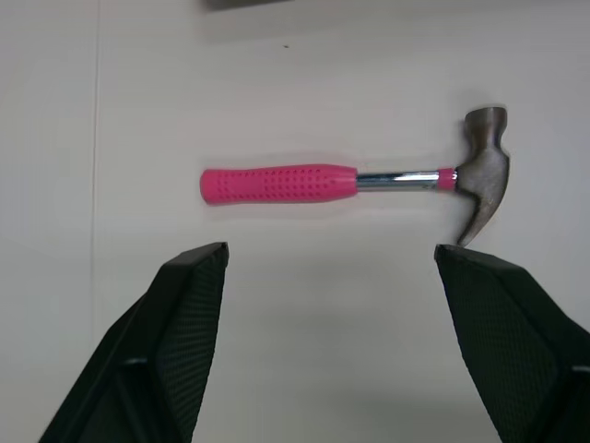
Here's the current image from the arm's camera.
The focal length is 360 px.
From where this photo was taken, how far away is the spot at pixel x=209, y=133? Tell me briefly.
That's 0.25 metres.
Please report the distance between the lens and the hammer at x=355, y=177. Tell me briefly.
Close to 0.21 metres.
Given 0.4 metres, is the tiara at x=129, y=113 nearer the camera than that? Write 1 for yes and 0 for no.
I'd need a view that shows the tiara, and this one doesn't.
